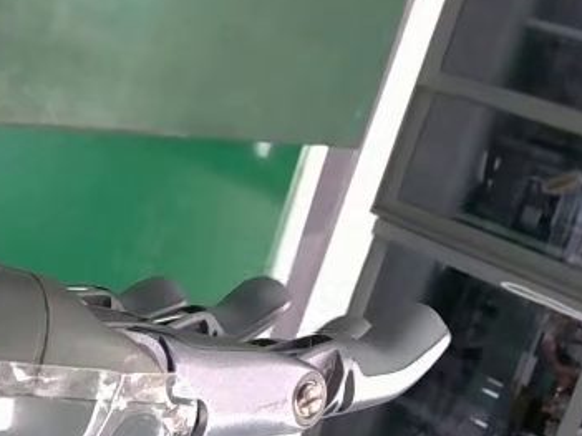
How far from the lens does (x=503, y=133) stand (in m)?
2.686

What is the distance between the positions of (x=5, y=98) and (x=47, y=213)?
115 mm

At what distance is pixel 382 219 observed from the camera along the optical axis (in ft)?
9.188

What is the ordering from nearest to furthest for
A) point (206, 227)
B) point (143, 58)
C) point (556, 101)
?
point (143, 58), point (206, 227), point (556, 101)

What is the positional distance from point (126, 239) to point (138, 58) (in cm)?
16.4

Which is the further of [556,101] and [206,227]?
[556,101]

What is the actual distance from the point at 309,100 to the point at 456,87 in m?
2.146

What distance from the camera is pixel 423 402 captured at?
283.1 cm

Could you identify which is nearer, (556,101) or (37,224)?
(37,224)

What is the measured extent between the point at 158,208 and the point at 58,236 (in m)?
0.103

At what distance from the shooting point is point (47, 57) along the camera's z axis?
371mm

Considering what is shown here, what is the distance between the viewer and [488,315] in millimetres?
2720

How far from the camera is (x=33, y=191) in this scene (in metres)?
0.439

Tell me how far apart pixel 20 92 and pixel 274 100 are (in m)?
0.263

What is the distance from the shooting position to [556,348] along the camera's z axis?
102.85 inches

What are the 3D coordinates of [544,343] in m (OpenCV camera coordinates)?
(0.898, 0.444, 2.632)

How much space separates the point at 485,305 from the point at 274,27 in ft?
7.677

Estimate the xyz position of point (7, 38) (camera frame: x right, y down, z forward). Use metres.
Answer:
(-0.143, -0.090, 0.346)

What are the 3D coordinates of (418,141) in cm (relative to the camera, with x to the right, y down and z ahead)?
(49.4, -30.1, 280.3)

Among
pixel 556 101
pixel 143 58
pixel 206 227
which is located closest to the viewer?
pixel 143 58

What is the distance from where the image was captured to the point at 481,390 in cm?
274.1

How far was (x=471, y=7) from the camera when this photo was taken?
268.7 cm
